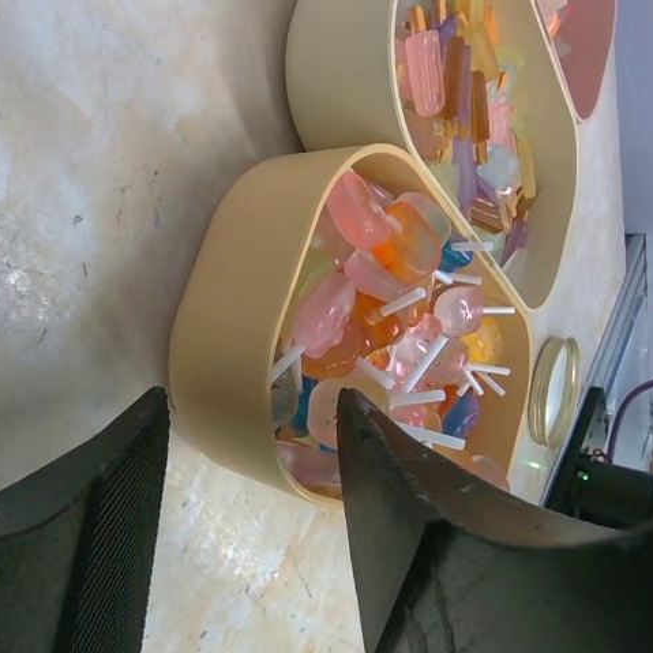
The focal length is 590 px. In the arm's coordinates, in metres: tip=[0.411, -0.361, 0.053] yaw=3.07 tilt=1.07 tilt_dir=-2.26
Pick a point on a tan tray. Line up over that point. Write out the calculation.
Tan tray: pixel (254, 248)
Going straight down, the gripper lands at: (253, 403)
Offset right in the image: about 0.001 m
Offset up in the image: about 0.038 m
Image right, in the arm's axes = (cos(yaw), sin(yaw)) = (cos(3.07), sin(3.07)) = (-0.997, 0.072)
Image up, in the arm's axes = (-sin(yaw), cos(yaw)) = (-0.072, -0.997)
Move = offset right * image right + offset up * image up = 0.001 * (-0.997, 0.072) + 0.038 * (-0.072, -0.997) = (-0.004, -0.038) m
Goal = tip + move = (0.411, -0.361) + (-0.004, -0.038) = (0.407, -0.399) m
Length of the move = sqrt((-0.004)^2 + (-0.038)^2) = 0.038 m
Lined up already (within 0.02 m)? 0.038 >= 0.02, so no
